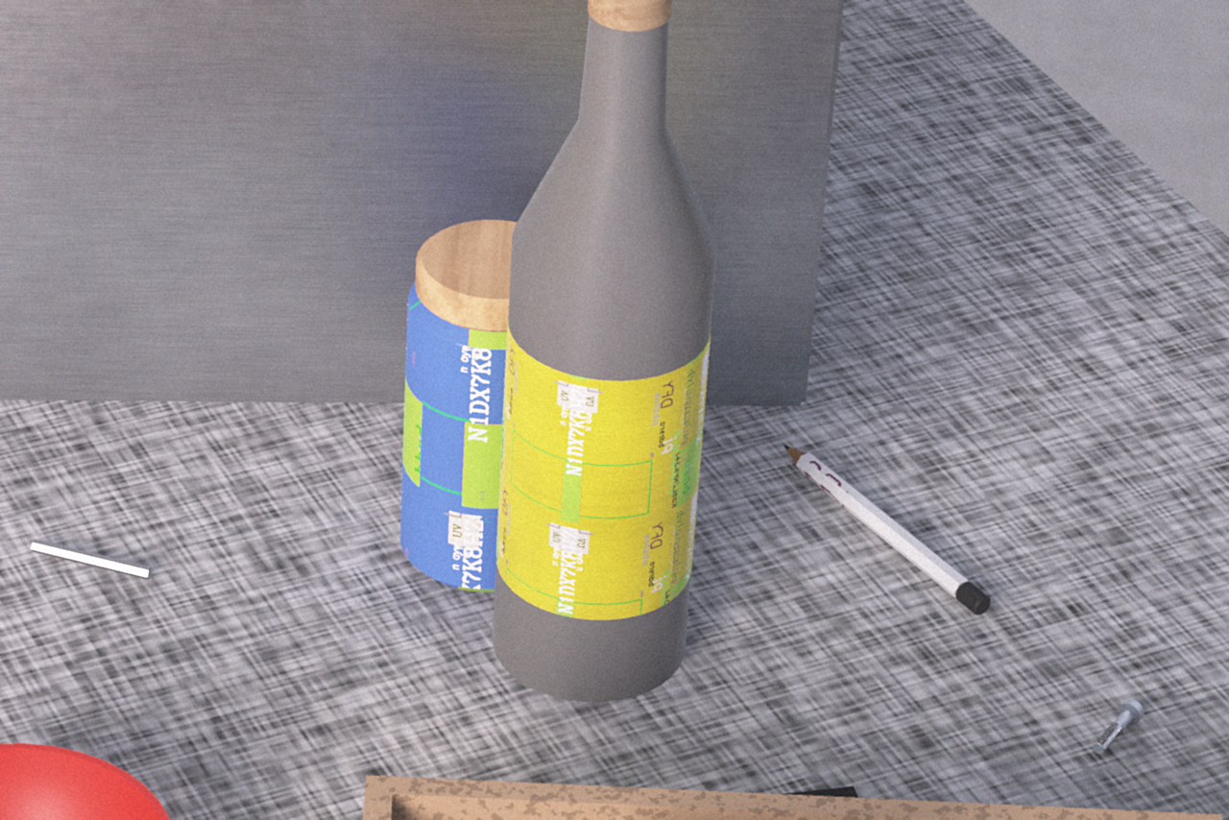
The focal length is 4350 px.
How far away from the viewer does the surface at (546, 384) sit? Close to 5.3 feet.
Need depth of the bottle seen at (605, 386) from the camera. It's 5.2 feet away.
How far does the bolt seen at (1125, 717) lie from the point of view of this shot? It's 5.5 feet away.
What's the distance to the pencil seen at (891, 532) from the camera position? I'd say 5.8 feet.
